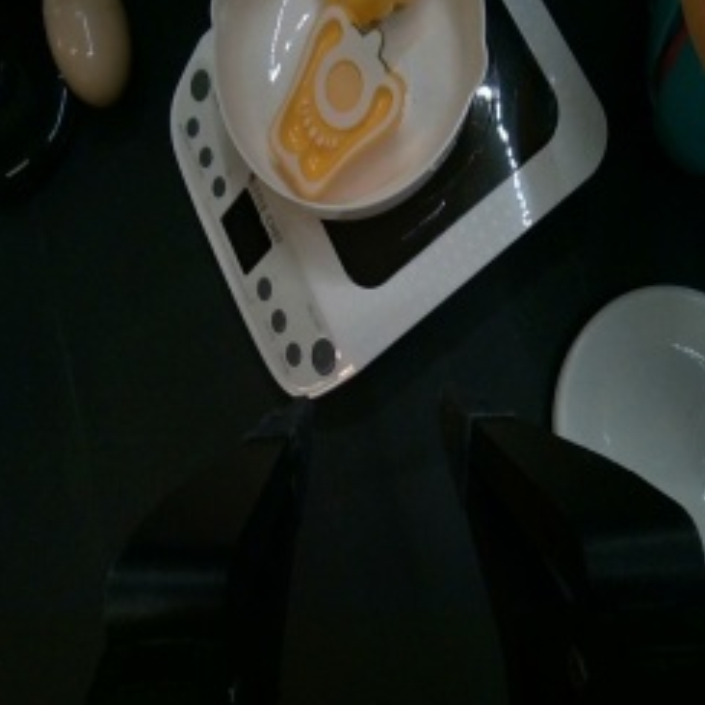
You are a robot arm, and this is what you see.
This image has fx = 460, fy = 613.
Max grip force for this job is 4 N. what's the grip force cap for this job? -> The grip force is capped at 4 N.
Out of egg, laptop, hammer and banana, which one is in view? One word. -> Egg
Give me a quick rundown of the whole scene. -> A white kitchen scale with a dark top panel sits on a dark surface, holding a white bowl with an orange and white toy-like piece in it. An egg-shaped item is at the upper left, and a white dish is at the right edge. The robot's black gripper jaws reach in from the bottom.
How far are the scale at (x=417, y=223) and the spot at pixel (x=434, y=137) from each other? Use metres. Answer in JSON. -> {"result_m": 0.031}
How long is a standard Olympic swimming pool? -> An Olympic swimming pool is 50 metres long.
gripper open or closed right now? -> The gripper is open, with a clear gap between its two jaws.
